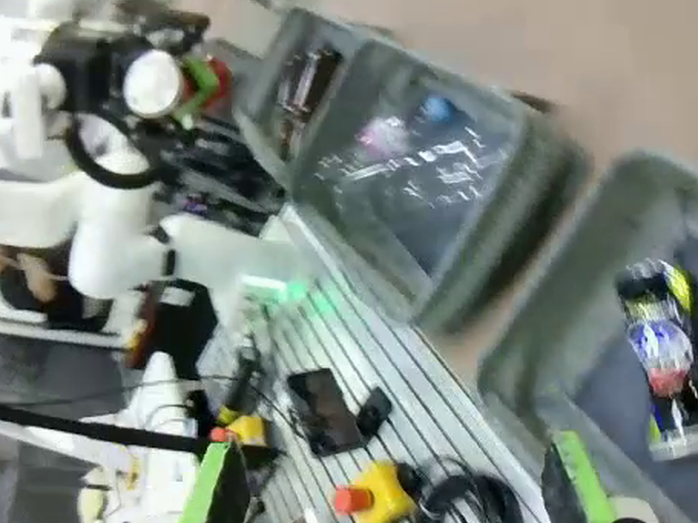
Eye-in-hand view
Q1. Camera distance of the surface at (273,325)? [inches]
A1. ~40.8 inches

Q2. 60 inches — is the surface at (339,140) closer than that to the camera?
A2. Yes

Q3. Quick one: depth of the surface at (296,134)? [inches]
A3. ~32.8 inches

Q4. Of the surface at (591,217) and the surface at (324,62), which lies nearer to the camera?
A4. The surface at (591,217)

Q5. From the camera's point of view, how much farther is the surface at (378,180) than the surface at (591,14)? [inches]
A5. ~7.0 inches

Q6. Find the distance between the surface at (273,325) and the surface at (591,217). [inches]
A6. ~29.8 inches

